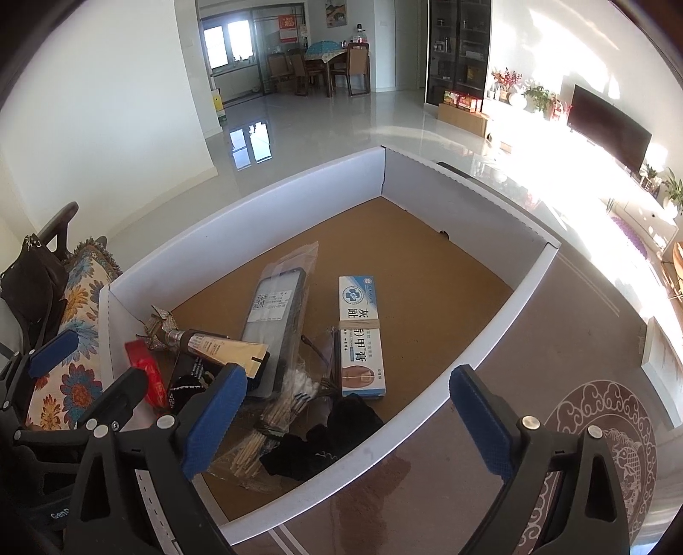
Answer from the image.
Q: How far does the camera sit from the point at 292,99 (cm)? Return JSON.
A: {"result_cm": 343.4}
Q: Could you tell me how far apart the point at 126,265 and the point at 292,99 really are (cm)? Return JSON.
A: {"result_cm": 378.9}
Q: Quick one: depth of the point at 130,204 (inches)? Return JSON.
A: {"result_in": 54.5}
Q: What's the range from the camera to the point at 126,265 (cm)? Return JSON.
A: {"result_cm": 124.9}
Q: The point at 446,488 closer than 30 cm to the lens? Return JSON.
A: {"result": true}
